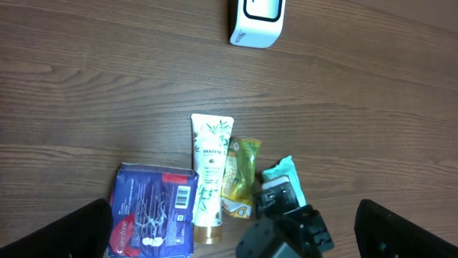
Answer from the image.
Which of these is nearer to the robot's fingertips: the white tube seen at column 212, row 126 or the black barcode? The black barcode
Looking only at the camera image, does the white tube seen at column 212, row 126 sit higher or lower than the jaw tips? Higher
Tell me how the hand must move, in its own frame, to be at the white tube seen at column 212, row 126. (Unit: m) Left 0.032 m, down 0.104 m and forward 0.302 m
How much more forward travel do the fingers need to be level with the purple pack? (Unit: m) 0.188 m
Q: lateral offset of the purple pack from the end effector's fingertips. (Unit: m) Left 0.111 m
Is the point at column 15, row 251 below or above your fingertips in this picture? Below
